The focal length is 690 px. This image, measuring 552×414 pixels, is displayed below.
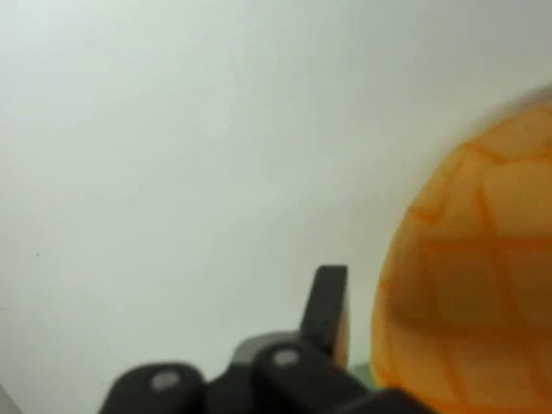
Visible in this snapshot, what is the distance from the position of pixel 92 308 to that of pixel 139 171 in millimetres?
57

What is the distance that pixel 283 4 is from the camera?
191 millimetres

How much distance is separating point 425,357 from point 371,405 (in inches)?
2.55

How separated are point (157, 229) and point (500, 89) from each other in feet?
0.383

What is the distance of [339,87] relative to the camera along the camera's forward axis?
0.649 feet

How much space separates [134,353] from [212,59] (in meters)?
0.112

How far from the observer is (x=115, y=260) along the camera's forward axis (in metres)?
0.240

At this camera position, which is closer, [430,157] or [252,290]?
[430,157]

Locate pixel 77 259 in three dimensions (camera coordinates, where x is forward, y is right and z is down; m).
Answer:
(0.243, -0.064, 0.017)

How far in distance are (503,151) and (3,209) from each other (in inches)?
6.40

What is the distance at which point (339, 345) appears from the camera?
133 millimetres

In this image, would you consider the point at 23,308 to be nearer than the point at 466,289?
No

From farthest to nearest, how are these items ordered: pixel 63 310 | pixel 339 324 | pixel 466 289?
pixel 63 310 > pixel 466 289 > pixel 339 324

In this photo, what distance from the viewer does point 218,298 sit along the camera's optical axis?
0.239 meters

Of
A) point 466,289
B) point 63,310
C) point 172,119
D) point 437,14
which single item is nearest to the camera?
point 466,289

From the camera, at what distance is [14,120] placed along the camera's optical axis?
0.739 feet

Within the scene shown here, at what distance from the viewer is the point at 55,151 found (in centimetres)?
22.7

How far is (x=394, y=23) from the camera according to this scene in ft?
0.612

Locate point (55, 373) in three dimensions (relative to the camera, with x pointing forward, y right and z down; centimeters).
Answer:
(26.6, -7.7, 6.0)

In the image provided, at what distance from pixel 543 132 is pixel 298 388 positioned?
0.091m

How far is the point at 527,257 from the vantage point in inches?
5.78

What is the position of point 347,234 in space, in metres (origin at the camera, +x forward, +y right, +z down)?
(0.218, 0.023, 0.009)
